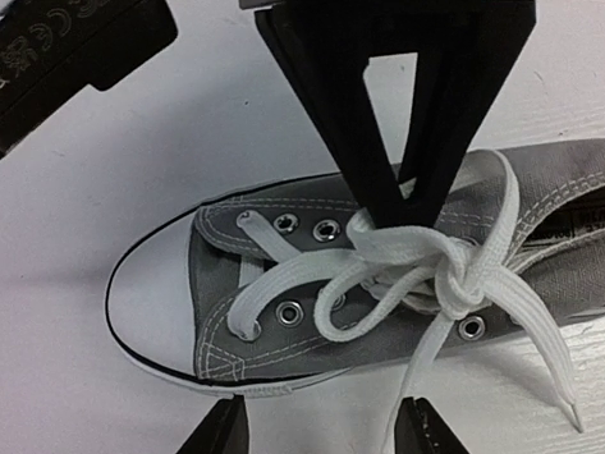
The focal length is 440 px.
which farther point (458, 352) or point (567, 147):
Point (458, 352)
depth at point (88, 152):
27 centimetres
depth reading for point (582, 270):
12 centimetres
